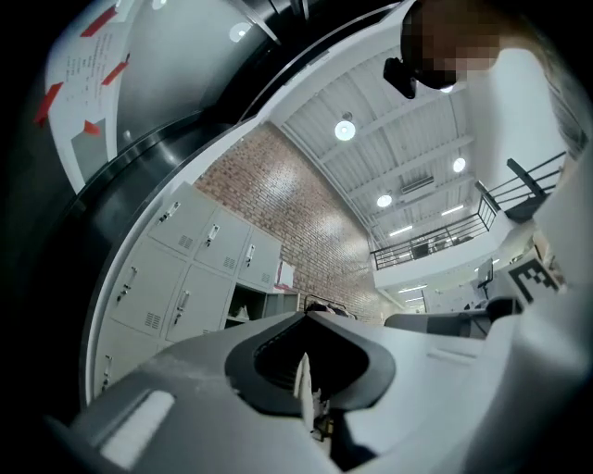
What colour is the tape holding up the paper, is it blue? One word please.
Red
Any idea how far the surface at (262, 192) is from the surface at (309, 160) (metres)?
2.50 m
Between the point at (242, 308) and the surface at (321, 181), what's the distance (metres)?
3.52 m
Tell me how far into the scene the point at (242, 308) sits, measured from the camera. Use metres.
0.83 m
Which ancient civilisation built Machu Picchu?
Machu Picchu was built by the Inca in the 15th century.
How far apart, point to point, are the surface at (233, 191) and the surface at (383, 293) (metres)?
5.20 m
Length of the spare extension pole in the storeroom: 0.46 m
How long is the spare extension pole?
The spare extension pole is 0.46 m long.
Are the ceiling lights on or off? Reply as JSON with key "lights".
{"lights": "on"}
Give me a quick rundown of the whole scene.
It's a wide fisheye view of a bright indoor space with a high white ceiling and round hanging lights. There's a bank of metal lockers by a brick wall on the left, and an upper level with a railing on the right. A person is partly visible at the top right, and part of the gripper or its mount fills the bottom.
